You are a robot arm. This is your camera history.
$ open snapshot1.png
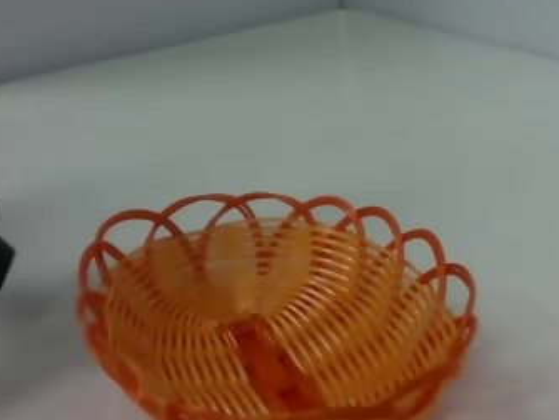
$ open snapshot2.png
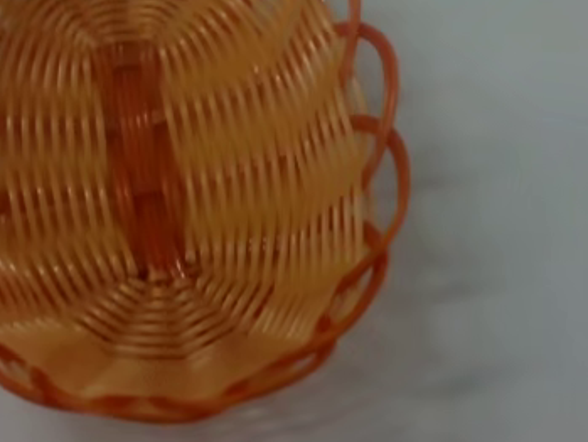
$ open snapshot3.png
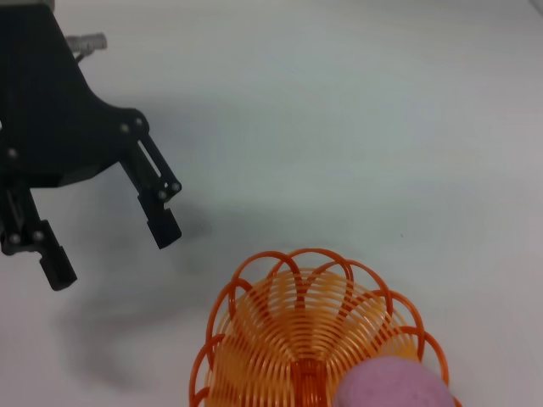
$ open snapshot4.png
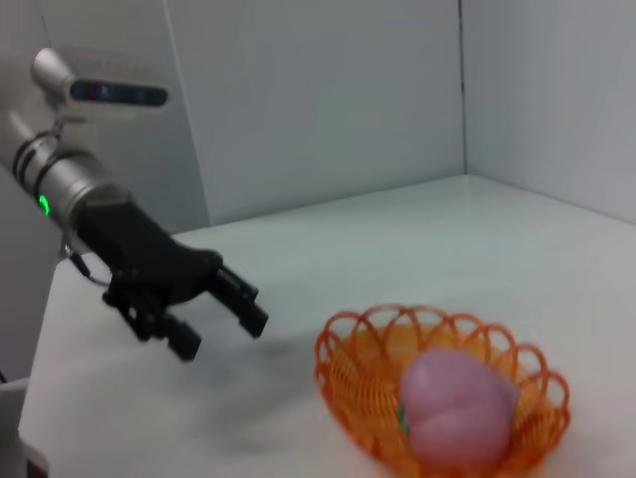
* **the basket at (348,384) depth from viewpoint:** 36.4 centimeters.
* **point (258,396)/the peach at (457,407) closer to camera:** The peach at (457,407).
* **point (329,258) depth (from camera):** 63.7 centimeters.
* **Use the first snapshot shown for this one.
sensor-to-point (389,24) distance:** 84.7 centimeters.
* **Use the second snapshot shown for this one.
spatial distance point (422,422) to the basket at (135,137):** 10.5 centimeters.
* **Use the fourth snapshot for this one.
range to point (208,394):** 41.6 centimeters.
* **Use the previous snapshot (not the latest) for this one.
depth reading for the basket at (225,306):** 27.3 centimeters.
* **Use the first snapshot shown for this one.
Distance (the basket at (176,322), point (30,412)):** 5.9 centimeters.
